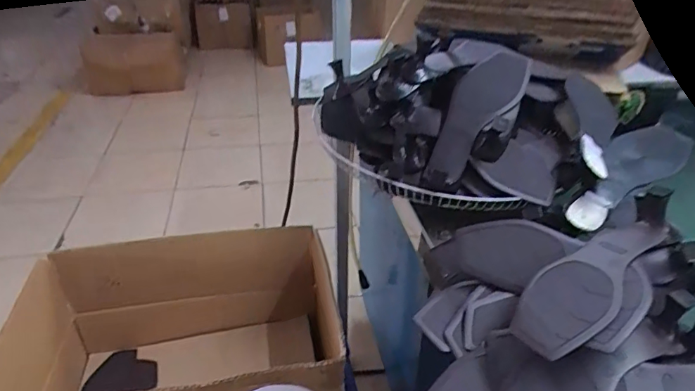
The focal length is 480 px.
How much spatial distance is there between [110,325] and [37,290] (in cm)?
13.7

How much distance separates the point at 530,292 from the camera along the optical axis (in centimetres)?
45.2

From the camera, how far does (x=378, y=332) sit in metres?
1.410

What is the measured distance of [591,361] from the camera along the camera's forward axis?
1.376 feet

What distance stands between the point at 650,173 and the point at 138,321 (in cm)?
86.1

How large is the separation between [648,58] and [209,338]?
119.2cm

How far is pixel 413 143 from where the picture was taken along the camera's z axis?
61.1cm

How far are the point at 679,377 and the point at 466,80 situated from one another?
39.9cm

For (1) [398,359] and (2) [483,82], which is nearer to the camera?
(2) [483,82]

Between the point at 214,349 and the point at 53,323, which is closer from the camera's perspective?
the point at 53,323

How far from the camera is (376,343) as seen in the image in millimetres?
1395

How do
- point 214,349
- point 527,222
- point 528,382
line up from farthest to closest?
1. point 214,349
2. point 527,222
3. point 528,382

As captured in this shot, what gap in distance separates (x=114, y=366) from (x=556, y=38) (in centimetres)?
111.4

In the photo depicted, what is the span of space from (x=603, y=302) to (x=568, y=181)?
0.225m

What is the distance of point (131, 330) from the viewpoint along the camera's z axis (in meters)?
0.890

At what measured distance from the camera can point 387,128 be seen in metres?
0.678

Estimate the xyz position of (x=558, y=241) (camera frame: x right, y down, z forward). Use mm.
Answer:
(221, 48, 497)

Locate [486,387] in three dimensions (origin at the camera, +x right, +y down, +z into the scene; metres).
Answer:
(0.126, 0.175, 0.432)

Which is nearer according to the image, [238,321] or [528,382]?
[528,382]

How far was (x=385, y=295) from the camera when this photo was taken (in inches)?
56.62

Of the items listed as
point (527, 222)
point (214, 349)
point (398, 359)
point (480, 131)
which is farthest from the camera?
point (398, 359)

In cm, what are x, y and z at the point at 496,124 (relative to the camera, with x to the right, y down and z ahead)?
(18.5, -8.9, 59.1)

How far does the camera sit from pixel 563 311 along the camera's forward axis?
42.3cm
